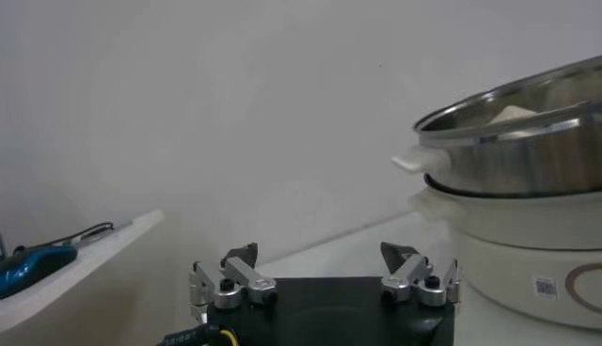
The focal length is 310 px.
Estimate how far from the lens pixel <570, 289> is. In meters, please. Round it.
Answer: 0.28 meters
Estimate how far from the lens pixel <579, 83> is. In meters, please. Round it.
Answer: 0.42 meters
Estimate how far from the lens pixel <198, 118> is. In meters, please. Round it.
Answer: 0.65 meters
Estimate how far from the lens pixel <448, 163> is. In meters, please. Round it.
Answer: 0.32 meters
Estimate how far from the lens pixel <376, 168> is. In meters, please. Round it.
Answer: 0.68 meters
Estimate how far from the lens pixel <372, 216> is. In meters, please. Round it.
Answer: 0.71 meters
